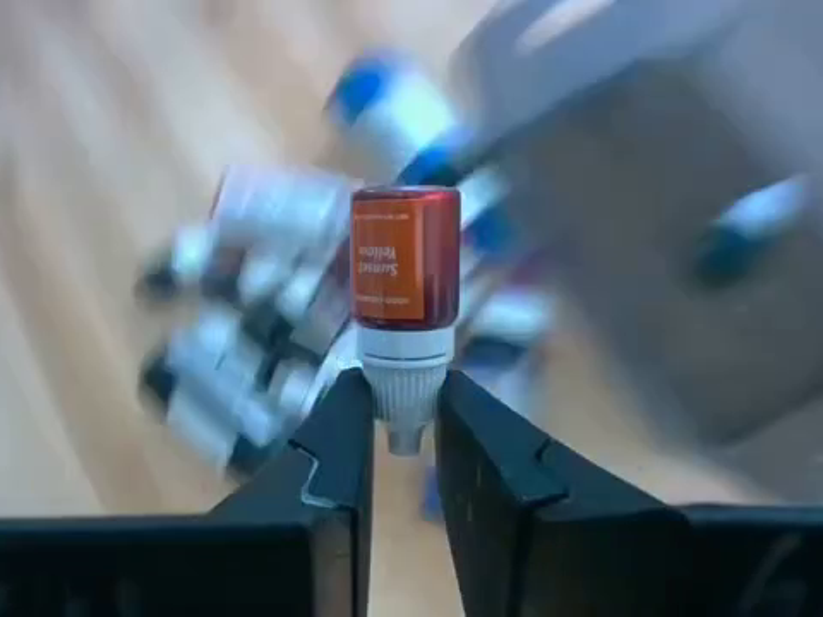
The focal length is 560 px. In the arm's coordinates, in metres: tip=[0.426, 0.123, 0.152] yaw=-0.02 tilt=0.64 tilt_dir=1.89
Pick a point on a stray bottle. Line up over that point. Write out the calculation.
Stray bottle: at (403, 215)
Where the gripper would land: (415, 404)
Error right in the picture ≈ 0.002 m
Error up in the picture ≈ 0.028 m
Picture right, in the arm's axes = (cos(yaw), sin(yaw)) = (cos(-0.02), sin(-0.02)) = (1.000, -0.020)
Picture up, in the arm's axes = (-sin(yaw), cos(yaw)) = (0.020, 1.000)
Move = error right * picture right + error up * picture up = 0.002 * (1.000, -0.020) + 0.028 * (0.020, 1.000) = (0.003, 0.028) m
New position = tip + move = (0.426, 0.123) + (0.003, 0.028) = (0.429, 0.151) m
Distance to move = sqrt(0.003^2 + 0.028^2) = 0.028 m
Lined up to begin with (within 0.02 m)? 0.028 >= 0.02, so no
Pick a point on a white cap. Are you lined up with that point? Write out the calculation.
White cap: at (407, 357)
Where the gripper would land: (415, 404)
Error right in the picture ≈ 0.001 m
Error up in the picture ≈ 0.006 m
Picture right, in the arm's axes = (cos(yaw), sin(yaw)) = (cos(-0.02), sin(-0.02)) = (1.000, -0.020)
Picture up, in the arm's axes = (-sin(yaw), cos(yaw)) = (0.020, 1.000)
Move = error right * picture right + error up * picture up = 0.001 * (1.000, -0.020) + 0.006 * (0.020, 1.000) = (0.001, 0.006) m
New position = tip + move = (0.426, 0.123) + (0.001, 0.006) = (0.427, 0.129) m
Distance to move = sqrt(0.001^2 + 0.006^2) = 0.006 m
Lined up (within 0.02 m)? 0.006 < 0.02, so yes
